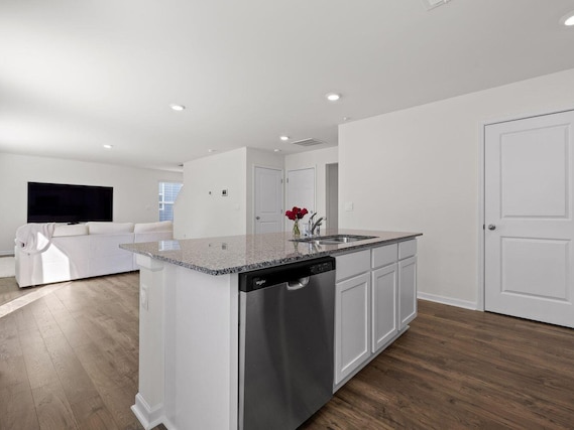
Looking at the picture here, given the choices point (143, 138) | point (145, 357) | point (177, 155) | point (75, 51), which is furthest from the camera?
point (177, 155)

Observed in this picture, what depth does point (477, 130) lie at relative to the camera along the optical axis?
3.02 metres

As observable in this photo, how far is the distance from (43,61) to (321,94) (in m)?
2.62

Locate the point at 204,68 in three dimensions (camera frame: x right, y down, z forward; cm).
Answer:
(-77, -137, 271)

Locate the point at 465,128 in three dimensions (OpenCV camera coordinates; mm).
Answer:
(1994, -967, 3108)

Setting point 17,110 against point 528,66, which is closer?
point 528,66

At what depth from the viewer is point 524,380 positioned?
175 centimetres

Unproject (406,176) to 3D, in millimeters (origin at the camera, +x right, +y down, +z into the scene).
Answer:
(1511, -485, 3557)

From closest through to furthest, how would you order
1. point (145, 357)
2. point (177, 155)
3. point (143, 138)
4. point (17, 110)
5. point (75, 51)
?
point (145, 357)
point (75, 51)
point (17, 110)
point (143, 138)
point (177, 155)

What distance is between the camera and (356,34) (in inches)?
84.3

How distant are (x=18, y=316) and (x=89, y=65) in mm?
2560

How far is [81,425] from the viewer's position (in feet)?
4.78

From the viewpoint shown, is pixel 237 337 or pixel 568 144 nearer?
pixel 237 337

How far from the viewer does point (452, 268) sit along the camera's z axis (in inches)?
125

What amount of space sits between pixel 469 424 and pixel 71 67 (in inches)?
157

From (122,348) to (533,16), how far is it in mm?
3810

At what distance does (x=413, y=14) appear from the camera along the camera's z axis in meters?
1.91

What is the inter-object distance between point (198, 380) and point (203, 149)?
5536mm

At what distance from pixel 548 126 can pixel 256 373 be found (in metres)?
3.33

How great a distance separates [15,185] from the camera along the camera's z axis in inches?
286

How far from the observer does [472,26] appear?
2.00 metres

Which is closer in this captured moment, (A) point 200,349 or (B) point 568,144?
(A) point 200,349

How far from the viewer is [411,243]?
2479 mm
